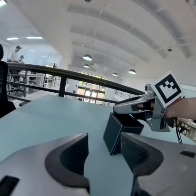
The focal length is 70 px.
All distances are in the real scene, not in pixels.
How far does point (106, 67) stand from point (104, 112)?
22.123 ft

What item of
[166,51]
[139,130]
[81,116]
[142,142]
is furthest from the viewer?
[166,51]

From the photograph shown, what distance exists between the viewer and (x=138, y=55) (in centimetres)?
422.9

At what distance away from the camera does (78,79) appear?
2.484 ft

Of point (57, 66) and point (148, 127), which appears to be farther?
point (57, 66)

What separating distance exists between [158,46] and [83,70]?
6.175 meters

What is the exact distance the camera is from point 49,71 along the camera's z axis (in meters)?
0.645

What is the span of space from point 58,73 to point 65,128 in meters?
0.602

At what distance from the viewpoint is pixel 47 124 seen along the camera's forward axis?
0.901 feet

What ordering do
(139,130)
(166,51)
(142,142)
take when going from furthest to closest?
1. (166,51)
2. (139,130)
3. (142,142)

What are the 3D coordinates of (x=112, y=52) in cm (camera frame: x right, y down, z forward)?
(101.3, -343.5, 474.5)

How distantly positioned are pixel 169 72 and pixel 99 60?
6.676m

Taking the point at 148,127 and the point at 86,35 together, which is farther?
the point at 86,35

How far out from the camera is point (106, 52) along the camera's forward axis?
4.953 meters

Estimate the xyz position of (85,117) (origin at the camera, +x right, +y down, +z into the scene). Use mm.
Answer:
(-78, 118, 433)

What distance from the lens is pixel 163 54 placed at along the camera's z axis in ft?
9.714

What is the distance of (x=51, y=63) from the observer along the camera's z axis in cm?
458.9

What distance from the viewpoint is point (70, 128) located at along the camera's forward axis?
0.982ft

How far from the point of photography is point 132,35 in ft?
9.253

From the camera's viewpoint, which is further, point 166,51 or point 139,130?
point 166,51

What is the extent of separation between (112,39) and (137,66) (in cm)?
335.6

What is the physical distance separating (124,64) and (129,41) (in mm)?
2683

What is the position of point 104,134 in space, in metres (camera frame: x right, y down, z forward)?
(0.024, 0.153, 0.276)
